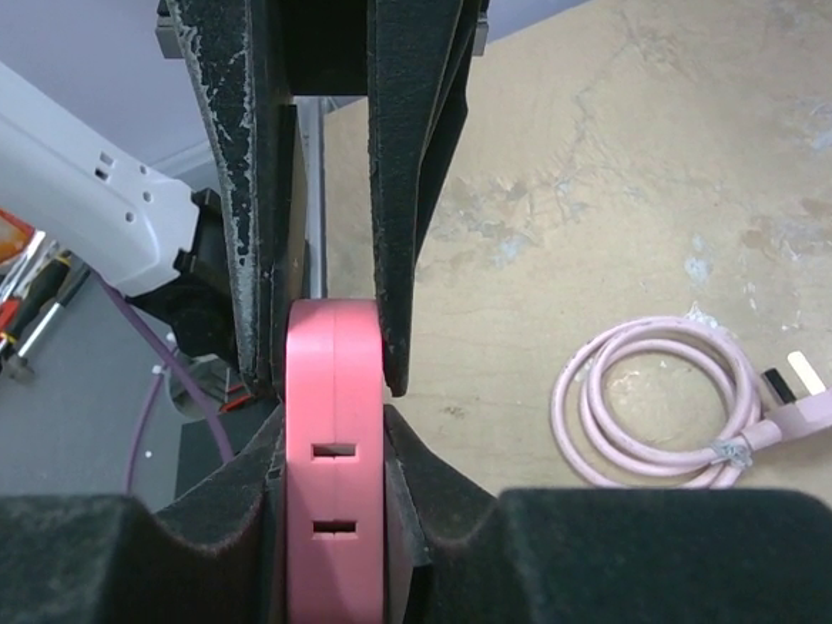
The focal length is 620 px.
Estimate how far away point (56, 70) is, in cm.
61.9
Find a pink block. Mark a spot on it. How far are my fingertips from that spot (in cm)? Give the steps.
Where the fingertips would meet: at (336, 400), depth ~ 14.8 cm
Pink block: at (335, 346), depth ~ 10.2 cm
Ahead = object depth - fingertip depth = 10.2 - 14.8 = -4.6 cm
Right of the fingertips ~ 0.0 cm
Down from the fingertips ~ -1.7 cm
Straight-line distance = sqrt(ahead**2 + right**2 + down**2) = sqrt((-4.6)**2 + 0.0**2 + (-1.7)**2) = 4.9 cm
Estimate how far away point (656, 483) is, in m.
0.328
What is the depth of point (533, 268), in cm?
43.1
